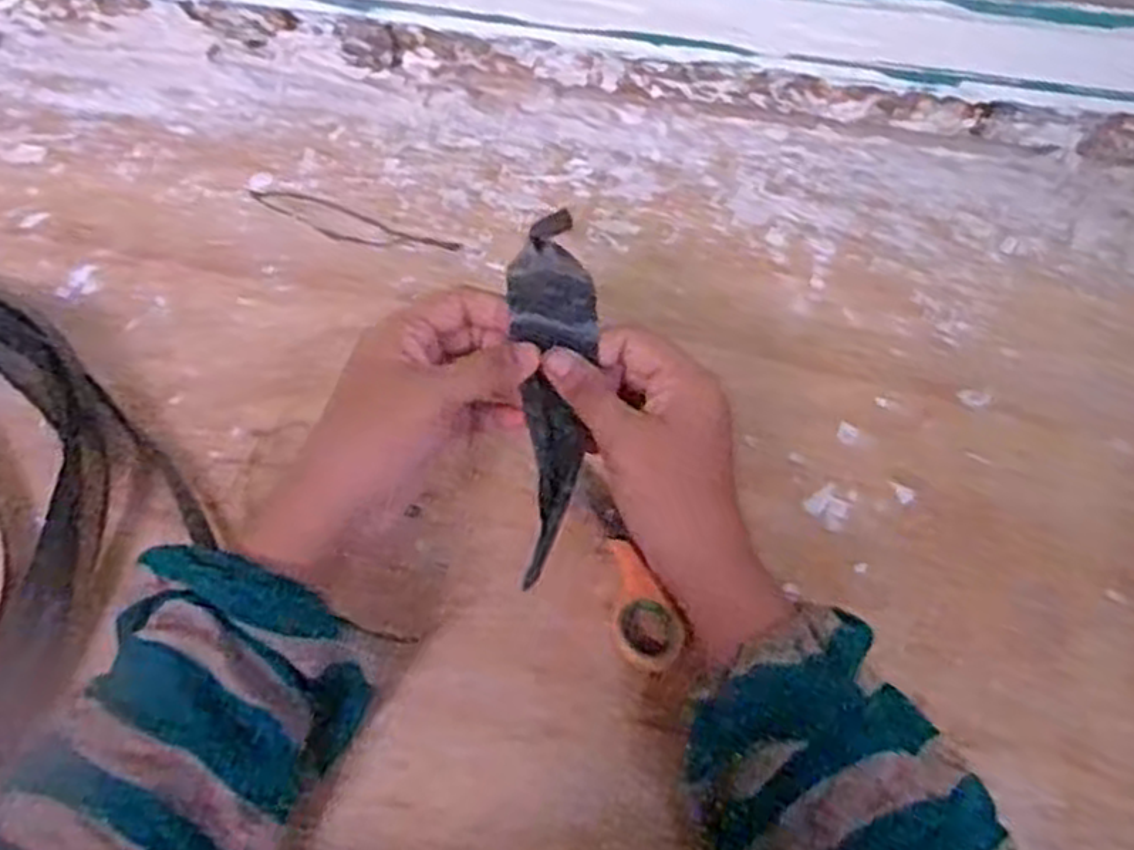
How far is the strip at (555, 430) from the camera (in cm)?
44.5
